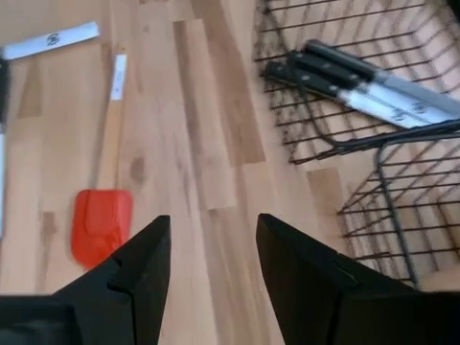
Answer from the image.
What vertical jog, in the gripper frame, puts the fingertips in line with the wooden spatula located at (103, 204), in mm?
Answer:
97 mm down.
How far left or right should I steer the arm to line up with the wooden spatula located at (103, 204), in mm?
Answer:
106 mm left.
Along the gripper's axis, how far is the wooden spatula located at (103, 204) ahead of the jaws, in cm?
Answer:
Approx. 21.1 cm.
